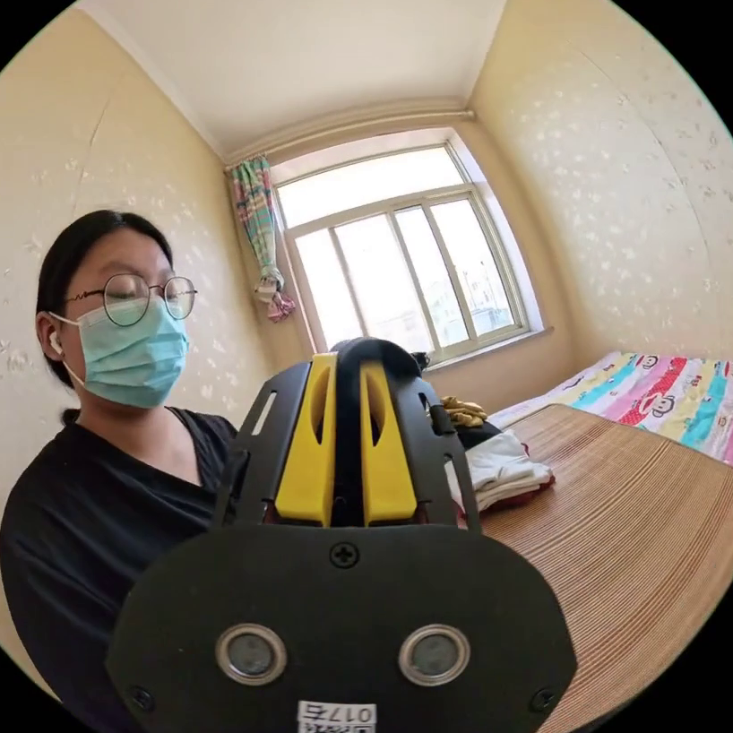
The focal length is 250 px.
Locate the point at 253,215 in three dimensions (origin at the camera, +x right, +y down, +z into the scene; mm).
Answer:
(-874, -1198, 1643)

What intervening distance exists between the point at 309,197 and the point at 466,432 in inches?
88.58

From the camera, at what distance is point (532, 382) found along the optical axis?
6.067 ft

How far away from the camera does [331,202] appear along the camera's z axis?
195.3cm

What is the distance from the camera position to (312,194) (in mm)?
1951

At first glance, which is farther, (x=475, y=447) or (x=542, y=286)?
(x=542, y=286)

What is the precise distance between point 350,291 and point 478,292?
43.32 inches

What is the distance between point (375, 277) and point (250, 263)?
1018 mm

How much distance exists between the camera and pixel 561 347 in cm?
180.0

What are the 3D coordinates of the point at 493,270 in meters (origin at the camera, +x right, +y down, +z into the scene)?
(1.153, -0.849, 2.021)

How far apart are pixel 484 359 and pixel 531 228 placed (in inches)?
49.19

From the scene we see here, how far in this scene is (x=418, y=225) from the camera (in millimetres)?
1986

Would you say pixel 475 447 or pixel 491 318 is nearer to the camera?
pixel 475 447

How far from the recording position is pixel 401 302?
2.01 m

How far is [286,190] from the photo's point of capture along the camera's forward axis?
195.1 cm

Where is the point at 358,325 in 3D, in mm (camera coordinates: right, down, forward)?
(-59, -325, 2000)

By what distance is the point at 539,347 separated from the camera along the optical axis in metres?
1.82

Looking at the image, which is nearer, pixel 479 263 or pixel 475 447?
pixel 475 447

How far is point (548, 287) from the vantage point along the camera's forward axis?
69.52 inches

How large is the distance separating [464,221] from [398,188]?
671 mm

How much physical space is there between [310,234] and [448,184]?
138.8 cm
